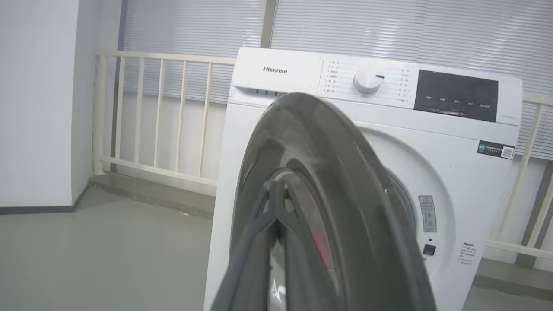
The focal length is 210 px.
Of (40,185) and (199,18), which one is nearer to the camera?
(40,185)

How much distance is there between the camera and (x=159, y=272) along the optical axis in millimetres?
794

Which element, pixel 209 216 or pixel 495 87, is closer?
pixel 495 87

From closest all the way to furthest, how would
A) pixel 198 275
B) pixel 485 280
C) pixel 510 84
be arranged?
1. pixel 510 84
2. pixel 198 275
3. pixel 485 280

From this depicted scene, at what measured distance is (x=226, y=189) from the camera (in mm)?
497

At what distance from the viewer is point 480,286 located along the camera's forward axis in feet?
3.625

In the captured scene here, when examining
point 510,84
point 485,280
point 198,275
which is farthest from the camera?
point 485,280

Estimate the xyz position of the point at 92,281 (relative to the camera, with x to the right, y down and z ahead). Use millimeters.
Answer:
(-627, 392, 687)

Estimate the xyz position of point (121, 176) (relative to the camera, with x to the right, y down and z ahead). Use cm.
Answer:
(-108.9, 7.1, 145.0)

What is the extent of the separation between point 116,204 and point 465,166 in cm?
152.4

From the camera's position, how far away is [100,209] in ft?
3.625

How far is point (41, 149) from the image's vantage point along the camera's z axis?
0.925 meters

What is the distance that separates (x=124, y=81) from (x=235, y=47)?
752mm

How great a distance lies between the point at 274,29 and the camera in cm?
119.2

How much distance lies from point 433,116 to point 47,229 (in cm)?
142.6

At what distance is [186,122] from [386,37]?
1.252 m

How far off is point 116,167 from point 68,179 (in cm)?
45.2

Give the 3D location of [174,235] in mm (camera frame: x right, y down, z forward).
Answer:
(-508, 344, 1037)

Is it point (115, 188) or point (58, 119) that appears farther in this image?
point (115, 188)

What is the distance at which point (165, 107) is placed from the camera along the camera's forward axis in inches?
51.36

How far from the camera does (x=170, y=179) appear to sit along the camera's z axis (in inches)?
56.85

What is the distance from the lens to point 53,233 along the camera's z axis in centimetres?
84.9

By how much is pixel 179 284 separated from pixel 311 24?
4.606 ft
